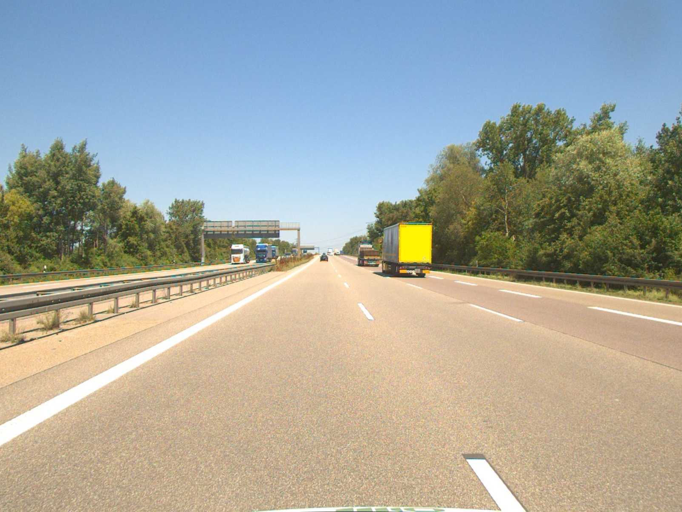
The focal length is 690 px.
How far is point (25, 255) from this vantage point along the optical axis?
6521 centimetres

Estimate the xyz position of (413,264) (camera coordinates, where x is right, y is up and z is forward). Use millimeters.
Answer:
(5802, -644, 54858)

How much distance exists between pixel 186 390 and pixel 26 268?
65215mm

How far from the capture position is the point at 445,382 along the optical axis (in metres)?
8.45

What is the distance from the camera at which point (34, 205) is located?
72.9m

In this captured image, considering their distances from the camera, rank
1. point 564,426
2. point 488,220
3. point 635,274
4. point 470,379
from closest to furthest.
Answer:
1. point 564,426
2. point 470,379
3. point 635,274
4. point 488,220

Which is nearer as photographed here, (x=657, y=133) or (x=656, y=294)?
(x=656, y=294)

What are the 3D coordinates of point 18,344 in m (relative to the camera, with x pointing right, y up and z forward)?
(-5.54, -1.45, 11.97)

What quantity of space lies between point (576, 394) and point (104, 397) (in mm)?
5257

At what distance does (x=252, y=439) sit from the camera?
227 inches

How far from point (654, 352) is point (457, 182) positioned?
69.2 meters

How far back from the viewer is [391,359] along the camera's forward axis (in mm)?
10413

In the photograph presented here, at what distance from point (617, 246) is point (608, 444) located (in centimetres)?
3147

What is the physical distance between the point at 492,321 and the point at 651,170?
118 ft

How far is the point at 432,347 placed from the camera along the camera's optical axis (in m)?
11.7

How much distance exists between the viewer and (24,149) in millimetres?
76843

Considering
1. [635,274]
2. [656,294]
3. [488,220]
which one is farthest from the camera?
[488,220]

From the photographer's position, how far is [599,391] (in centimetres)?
803

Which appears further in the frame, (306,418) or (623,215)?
(623,215)

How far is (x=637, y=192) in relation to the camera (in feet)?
143

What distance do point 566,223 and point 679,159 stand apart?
29.2ft

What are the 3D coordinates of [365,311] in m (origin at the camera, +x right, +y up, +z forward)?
(0.71, -1.49, 19.35)

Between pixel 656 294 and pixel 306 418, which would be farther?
pixel 656 294
